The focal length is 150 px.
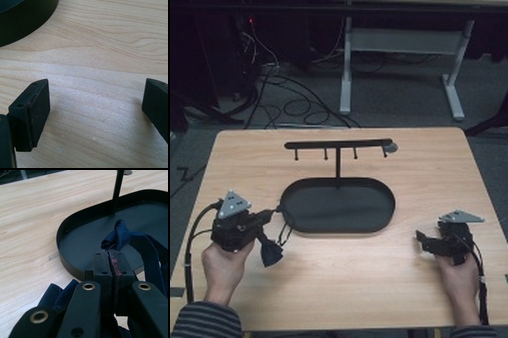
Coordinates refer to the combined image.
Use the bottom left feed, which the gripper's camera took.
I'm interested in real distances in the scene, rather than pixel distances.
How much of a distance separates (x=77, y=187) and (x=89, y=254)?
0.219m

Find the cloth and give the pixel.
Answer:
(150, 250)

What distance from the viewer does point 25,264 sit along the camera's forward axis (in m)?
0.251

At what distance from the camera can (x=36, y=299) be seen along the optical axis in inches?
8.56

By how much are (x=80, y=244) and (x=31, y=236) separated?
9.5cm

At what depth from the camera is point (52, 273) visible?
0.243 meters

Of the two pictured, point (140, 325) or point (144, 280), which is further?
point (144, 280)

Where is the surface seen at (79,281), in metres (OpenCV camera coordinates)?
(-0.007, 0.042, 0.232)

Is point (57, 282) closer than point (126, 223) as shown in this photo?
Yes

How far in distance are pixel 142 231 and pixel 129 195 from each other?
92mm

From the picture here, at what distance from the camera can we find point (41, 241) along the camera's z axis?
0.926 ft

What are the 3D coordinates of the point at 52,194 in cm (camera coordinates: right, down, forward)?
(-7.7, -14.6, 37.5)

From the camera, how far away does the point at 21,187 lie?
0.390 meters

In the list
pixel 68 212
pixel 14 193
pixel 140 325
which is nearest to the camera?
pixel 140 325

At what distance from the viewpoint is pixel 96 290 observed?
0.221ft

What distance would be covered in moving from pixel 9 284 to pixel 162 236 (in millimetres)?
283

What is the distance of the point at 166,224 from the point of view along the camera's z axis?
0.310 meters

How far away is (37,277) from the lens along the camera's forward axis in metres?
0.238
